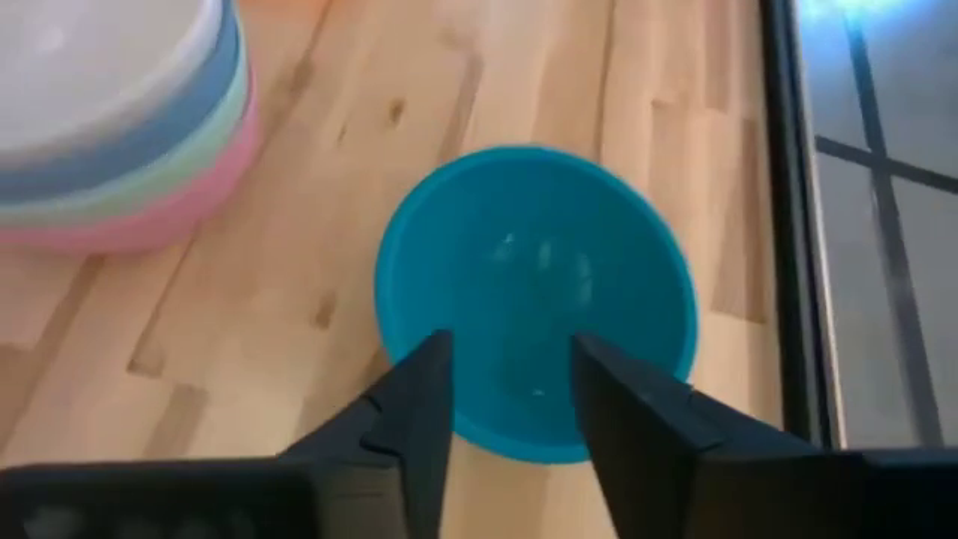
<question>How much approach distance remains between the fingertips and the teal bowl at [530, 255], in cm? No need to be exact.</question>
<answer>About 18 cm</answer>
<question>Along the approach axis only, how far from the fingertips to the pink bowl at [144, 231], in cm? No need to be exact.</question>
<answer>About 11 cm</answer>
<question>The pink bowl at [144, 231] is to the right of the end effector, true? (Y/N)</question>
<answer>N</answer>
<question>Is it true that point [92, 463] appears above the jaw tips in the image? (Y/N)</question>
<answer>N</answer>
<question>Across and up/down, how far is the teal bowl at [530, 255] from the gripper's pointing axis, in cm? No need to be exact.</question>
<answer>2 cm right, then 4 cm down</answer>
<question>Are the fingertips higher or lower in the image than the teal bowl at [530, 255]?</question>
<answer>Lower</answer>
